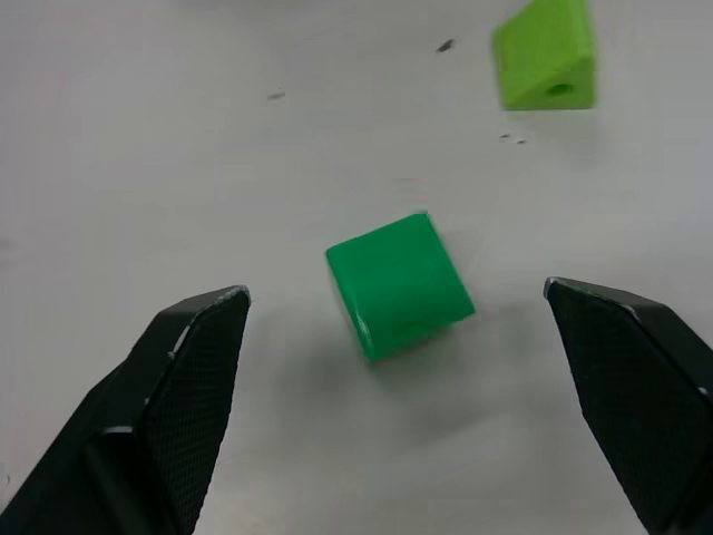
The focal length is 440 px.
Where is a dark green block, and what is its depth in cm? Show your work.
Location: (398, 283)
Opposite edges: (376, 230), (422, 340)
Apparent size = sqrt((422 - 376)^2 + (340 - 230)^2) = 119 px
Actual size: about 3.1 cm
Distance from the camera = focal length * actual size / apparent size = 440 * 3.1 / 119 = 11.5 cm
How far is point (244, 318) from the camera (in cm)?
9.6
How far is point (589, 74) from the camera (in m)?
0.133
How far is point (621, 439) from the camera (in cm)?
7.5
